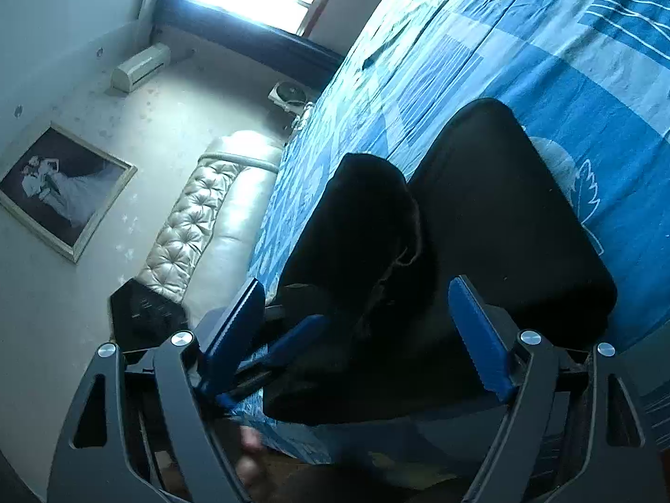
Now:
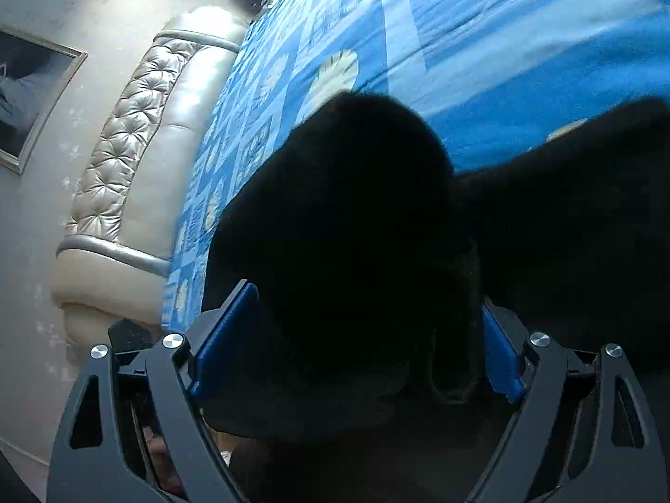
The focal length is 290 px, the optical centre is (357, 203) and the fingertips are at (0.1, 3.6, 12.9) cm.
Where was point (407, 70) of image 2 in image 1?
[399, 152]
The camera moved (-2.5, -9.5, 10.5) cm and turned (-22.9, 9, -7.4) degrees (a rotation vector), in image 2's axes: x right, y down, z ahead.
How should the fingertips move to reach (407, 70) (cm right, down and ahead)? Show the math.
In image 1: (399, 152)
Lens distortion: too large to triangulate
Depth ~ 22.7 cm
Right of the camera ~ 4.3 cm
Down from the camera ~ -11.5 cm
Offset = (right, down, depth) - fingertips = (4.3, -11.5, 22.7) - (0.1, 3.6, 12.9) = (4.2, -15.1, 9.8) cm
Between the fingers? no
